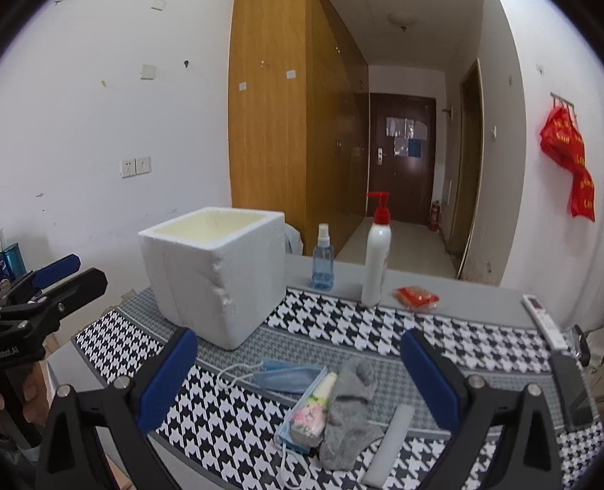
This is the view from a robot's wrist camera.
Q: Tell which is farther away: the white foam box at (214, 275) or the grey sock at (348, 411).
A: white foam box
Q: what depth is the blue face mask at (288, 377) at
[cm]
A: 24.7
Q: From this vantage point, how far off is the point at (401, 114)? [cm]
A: 312.5
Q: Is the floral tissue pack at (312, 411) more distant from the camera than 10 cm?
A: yes
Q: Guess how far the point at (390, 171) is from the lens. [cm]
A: 350.4
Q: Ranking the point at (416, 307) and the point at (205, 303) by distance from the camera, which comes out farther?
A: point at (416, 307)
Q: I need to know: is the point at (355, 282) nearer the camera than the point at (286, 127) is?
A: yes
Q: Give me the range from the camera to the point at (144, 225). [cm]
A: 108.7
